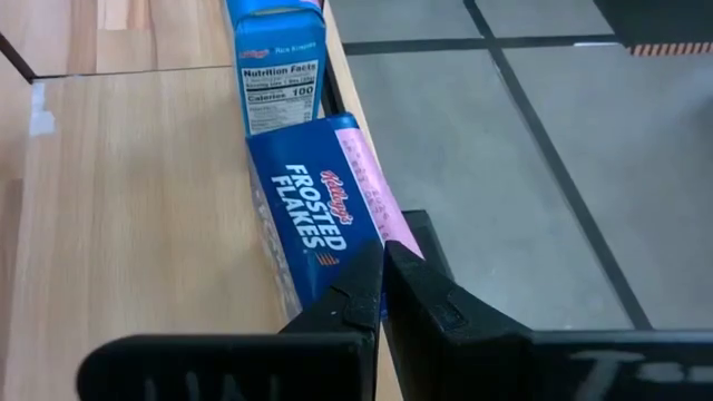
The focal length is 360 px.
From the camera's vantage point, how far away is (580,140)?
1.571 meters

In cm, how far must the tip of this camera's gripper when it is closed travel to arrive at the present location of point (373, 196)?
2.2

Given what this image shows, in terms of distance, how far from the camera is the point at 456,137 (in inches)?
57.06

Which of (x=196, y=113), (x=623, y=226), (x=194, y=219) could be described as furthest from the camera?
(x=623, y=226)

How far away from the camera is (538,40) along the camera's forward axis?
1.824 metres

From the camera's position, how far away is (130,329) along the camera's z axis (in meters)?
0.198

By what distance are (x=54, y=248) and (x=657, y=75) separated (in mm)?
2508

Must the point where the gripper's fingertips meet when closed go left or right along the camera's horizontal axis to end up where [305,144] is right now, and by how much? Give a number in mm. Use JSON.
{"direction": "left", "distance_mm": 27}

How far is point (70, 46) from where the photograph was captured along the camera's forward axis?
31.9 cm

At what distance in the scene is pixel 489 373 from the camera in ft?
0.144

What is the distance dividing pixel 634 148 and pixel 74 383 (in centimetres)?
202.6

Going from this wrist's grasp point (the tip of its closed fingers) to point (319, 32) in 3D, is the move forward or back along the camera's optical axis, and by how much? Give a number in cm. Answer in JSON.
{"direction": "forward", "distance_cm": 4.9}

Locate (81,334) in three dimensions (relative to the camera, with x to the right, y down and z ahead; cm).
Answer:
(-14.7, 7.3, 19.3)

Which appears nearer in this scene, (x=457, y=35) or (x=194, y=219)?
(x=194, y=219)

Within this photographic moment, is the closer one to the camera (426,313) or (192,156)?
(426,313)

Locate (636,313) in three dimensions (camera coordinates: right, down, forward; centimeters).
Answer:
(99.0, 40.1, 125.2)

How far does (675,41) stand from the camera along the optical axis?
6.595 feet

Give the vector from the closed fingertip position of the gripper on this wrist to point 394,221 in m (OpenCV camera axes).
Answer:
(0.003, -0.011, 0.007)

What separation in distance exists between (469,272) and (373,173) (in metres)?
1.171

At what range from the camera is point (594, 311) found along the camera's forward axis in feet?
4.029

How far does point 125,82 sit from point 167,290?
0.520 ft

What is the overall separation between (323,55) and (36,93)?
218mm

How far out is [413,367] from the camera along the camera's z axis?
7.5 centimetres

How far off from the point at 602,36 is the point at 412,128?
1.353 meters

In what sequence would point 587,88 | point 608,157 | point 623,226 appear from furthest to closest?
point 587,88 → point 608,157 → point 623,226

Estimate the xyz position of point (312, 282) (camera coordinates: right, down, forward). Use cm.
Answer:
(-1.2, 2.4, 10.5)

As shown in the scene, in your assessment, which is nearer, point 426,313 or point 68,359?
point 426,313
